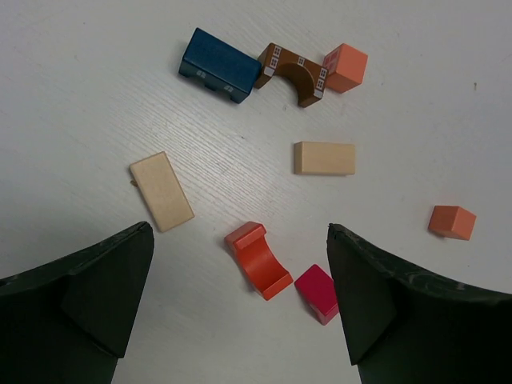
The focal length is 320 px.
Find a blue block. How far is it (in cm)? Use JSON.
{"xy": [226, 71], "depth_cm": 24.9}
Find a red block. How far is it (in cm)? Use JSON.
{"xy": [315, 284], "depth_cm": 29.7}
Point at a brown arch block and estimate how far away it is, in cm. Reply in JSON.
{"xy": [280, 62], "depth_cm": 26.4}
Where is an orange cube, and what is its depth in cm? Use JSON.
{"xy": [452, 222], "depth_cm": 33.2}
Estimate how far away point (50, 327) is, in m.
0.07
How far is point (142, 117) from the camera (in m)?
0.26
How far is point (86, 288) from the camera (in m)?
0.09
